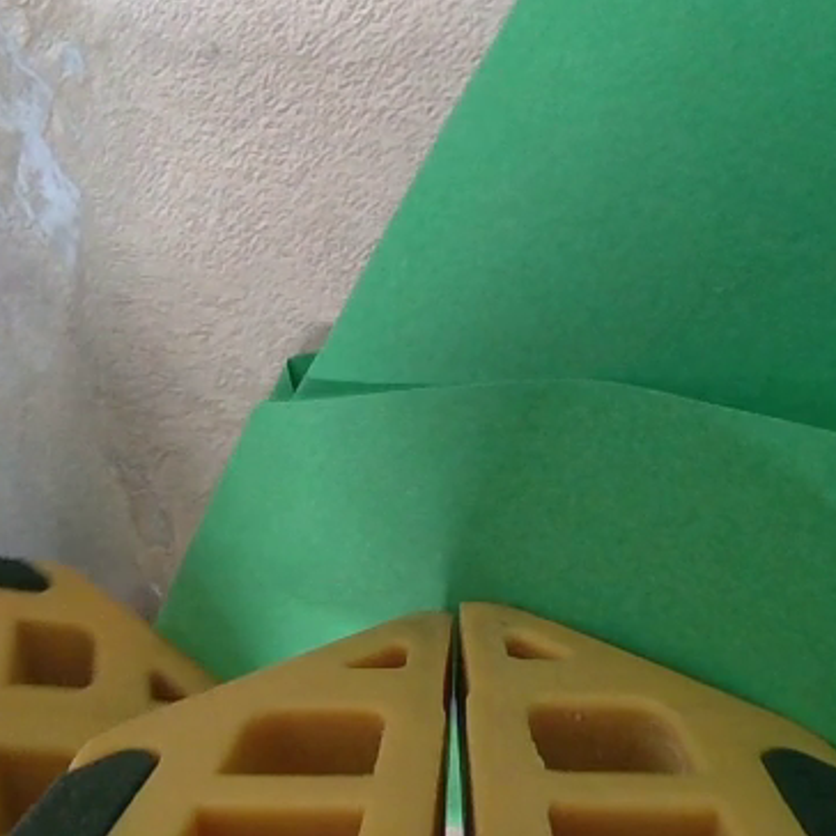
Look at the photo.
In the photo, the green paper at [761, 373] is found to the right of the gripper.
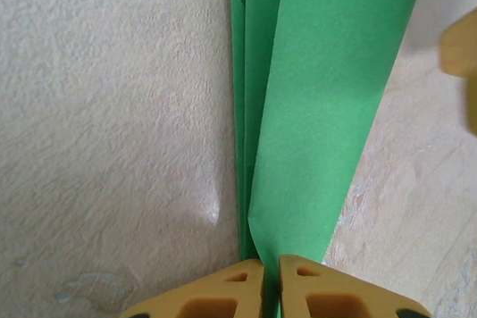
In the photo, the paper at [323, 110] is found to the right of the gripper.
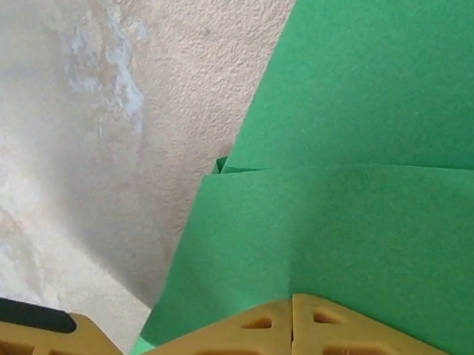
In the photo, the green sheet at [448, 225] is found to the right of the gripper.
